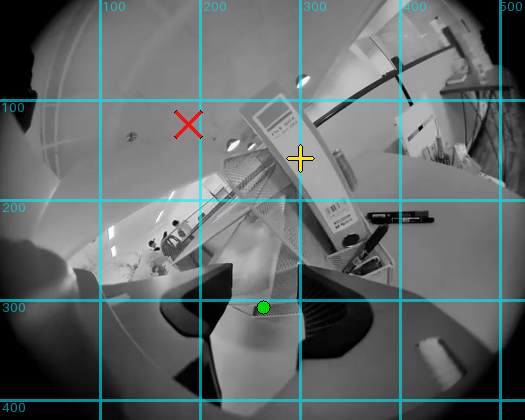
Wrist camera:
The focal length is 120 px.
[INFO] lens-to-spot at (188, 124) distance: 2.780 metres
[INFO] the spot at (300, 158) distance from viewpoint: 0.134 metres
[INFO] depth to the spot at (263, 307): 0.260 metres
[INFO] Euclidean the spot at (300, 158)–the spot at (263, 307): 0.341 metres
